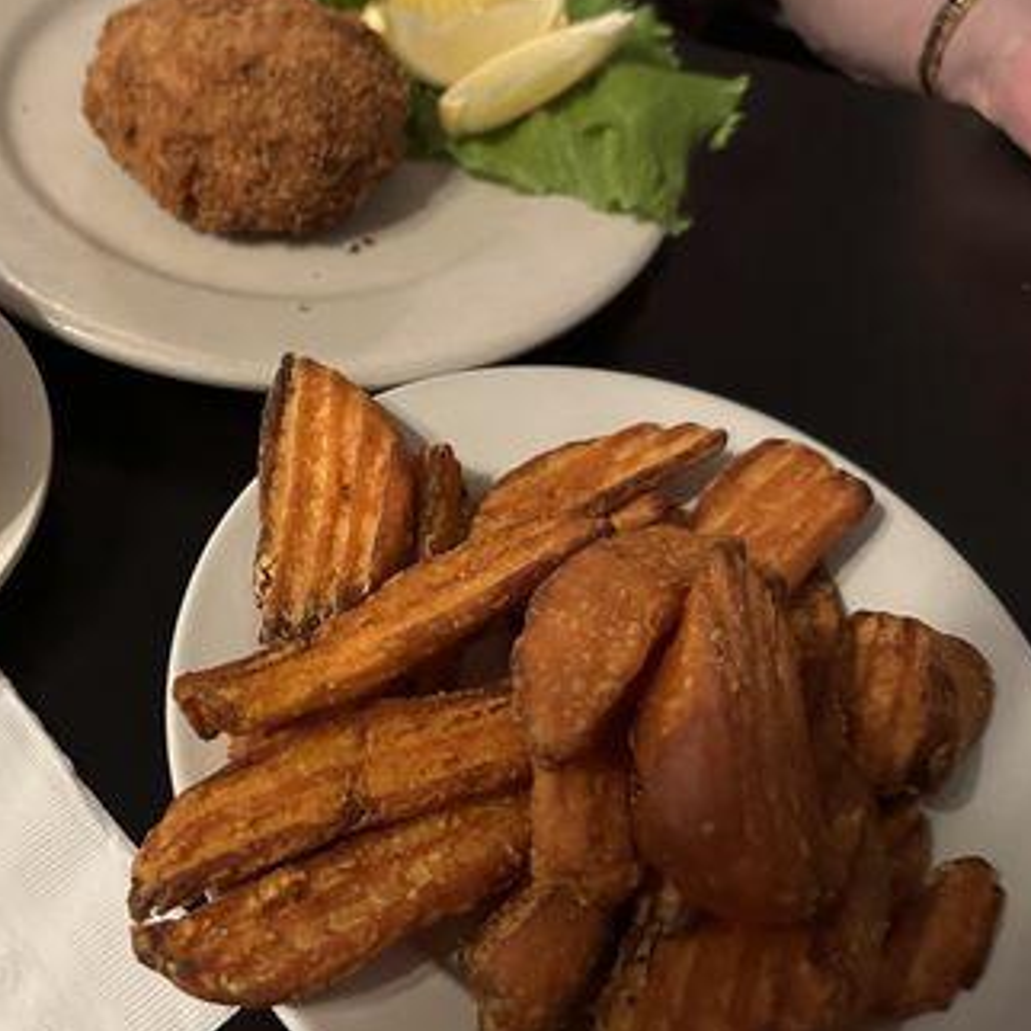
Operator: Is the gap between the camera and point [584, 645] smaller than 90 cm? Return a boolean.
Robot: True
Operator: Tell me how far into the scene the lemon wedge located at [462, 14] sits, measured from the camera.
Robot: ~62.1 cm
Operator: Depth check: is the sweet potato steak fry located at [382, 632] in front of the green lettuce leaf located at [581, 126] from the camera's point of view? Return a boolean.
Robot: True
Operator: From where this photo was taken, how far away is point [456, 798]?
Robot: ~42.4 cm
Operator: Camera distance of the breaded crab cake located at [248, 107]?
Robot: ~56.2 cm
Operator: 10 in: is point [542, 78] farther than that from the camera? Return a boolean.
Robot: True
